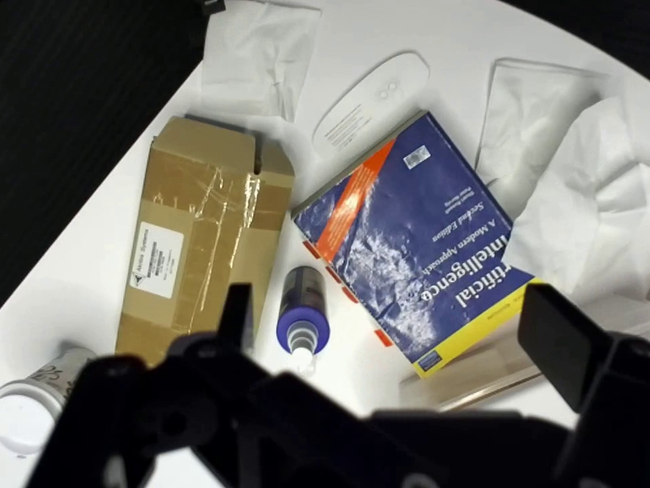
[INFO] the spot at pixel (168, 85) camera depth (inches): 50
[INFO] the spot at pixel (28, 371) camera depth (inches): 24
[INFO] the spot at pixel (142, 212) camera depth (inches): 20
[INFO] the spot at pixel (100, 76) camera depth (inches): 49
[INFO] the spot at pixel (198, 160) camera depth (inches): 20
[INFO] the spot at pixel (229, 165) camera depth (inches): 20
